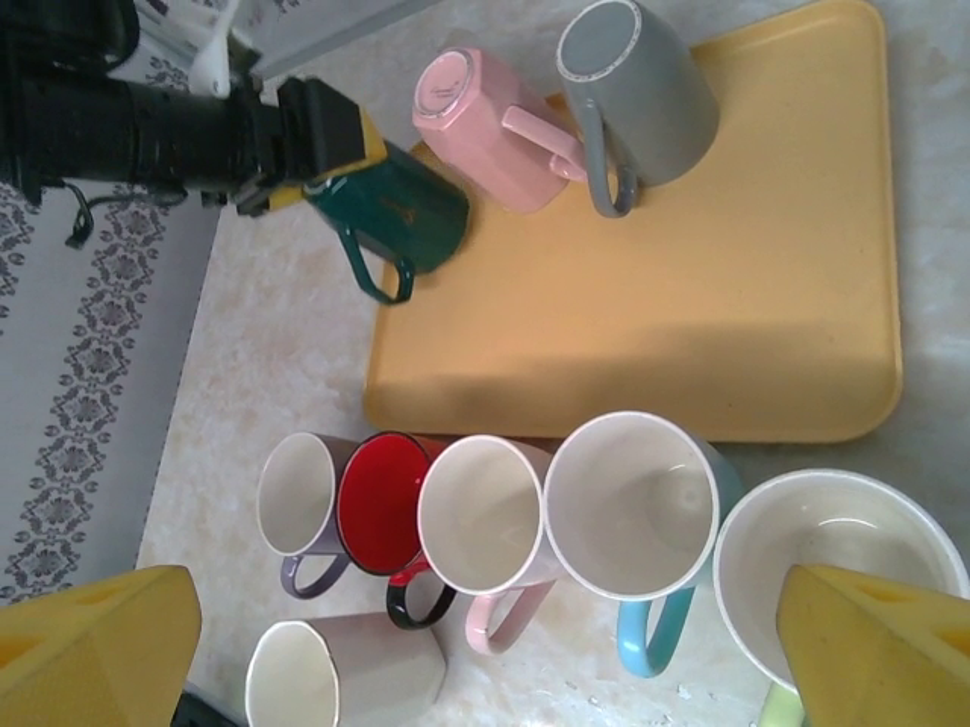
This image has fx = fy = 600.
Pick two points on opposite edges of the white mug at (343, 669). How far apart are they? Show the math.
Physical span ≈ 12.8 cm
Opposite edges: (249, 669), (444, 669)
Span in the image = 444 − 249 = 195 px
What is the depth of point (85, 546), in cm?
70.8
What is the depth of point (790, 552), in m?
0.299
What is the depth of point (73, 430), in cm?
69.6
